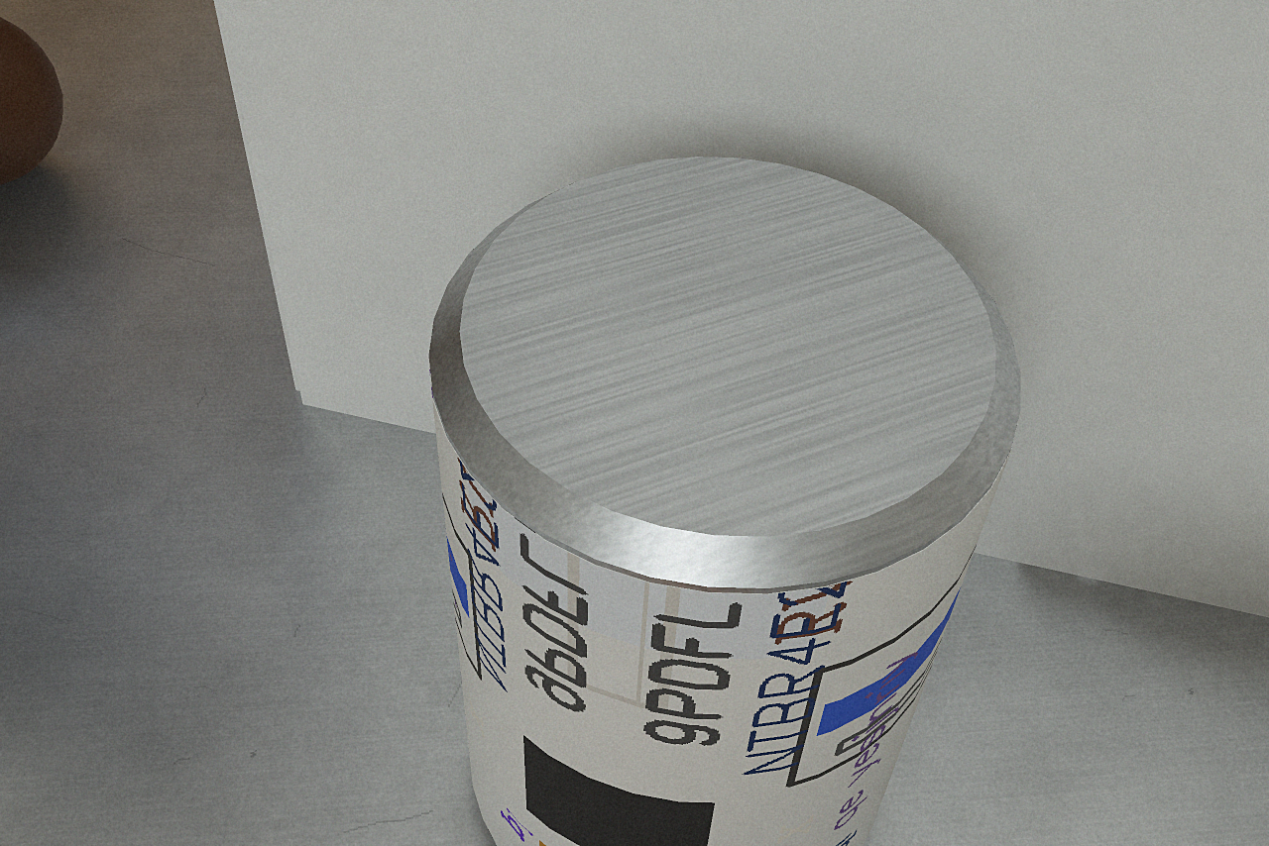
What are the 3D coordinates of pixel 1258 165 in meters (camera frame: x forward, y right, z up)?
(0.208, 0.093, 0.038)

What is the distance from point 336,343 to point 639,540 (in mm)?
154

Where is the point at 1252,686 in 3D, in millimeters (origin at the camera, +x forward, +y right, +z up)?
(270, 119, -51)

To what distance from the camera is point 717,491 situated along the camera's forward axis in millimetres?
156

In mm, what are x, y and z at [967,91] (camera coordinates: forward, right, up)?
(211, 50, 50)

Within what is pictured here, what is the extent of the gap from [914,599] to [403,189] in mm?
132

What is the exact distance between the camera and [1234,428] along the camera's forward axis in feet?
0.81

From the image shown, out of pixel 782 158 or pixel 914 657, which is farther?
pixel 782 158

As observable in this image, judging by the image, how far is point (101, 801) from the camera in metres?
0.25

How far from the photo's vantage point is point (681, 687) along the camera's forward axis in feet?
0.55

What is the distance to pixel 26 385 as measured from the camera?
30.9 cm

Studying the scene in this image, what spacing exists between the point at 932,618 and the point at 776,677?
0.95 inches

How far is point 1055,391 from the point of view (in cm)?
25.1

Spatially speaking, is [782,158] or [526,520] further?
[782,158]

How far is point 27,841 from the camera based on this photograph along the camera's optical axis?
0.788 feet

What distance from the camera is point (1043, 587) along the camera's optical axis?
0.28 m

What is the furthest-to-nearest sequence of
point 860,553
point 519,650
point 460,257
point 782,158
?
point 460,257
point 782,158
point 519,650
point 860,553

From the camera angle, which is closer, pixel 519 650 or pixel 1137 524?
pixel 519 650

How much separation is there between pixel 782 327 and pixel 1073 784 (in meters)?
0.13

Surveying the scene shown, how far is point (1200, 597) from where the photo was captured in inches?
11.09

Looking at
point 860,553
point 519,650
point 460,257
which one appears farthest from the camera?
point 460,257

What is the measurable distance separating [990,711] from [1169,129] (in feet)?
0.37
